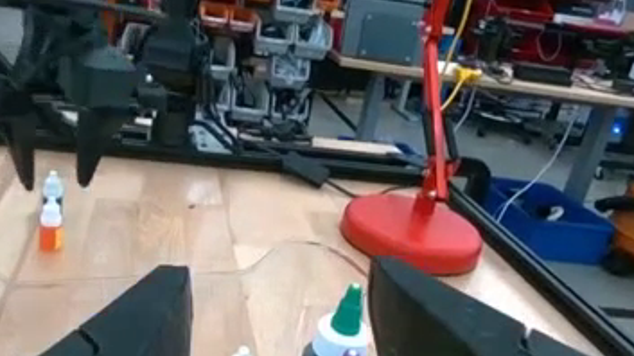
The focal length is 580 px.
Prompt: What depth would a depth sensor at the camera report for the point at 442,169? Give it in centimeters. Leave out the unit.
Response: 63.6

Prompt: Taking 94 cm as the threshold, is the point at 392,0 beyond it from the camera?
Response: Yes

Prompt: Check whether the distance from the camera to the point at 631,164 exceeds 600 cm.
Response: No

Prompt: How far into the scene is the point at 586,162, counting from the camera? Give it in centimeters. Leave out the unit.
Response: 312.5

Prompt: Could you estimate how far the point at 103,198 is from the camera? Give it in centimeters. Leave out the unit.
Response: 59.8

